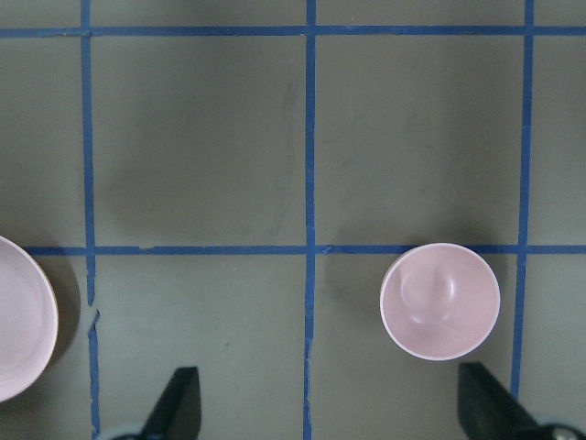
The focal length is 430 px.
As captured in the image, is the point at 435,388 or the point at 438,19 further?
the point at 435,388

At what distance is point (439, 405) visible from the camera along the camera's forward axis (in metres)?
0.483

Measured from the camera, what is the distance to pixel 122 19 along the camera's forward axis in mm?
451

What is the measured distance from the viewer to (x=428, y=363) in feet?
1.576

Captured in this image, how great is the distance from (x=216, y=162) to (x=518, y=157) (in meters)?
0.329

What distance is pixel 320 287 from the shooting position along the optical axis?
0.472 m

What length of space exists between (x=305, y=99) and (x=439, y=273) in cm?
24.0

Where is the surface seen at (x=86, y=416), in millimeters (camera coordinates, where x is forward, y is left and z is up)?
(481, 236, -221)

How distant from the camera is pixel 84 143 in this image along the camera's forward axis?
0.460m

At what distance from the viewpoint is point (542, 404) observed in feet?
1.586

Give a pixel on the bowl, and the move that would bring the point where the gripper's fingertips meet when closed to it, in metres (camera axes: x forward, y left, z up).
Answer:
(439,301), offset (0.311, -0.149, -0.030)

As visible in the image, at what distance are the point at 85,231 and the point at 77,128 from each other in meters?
0.111

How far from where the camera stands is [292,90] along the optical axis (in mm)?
457

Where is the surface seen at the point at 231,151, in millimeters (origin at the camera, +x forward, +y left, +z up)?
(461, 68, 76)

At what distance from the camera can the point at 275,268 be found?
0.470 metres

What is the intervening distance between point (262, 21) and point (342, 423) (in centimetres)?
45.3
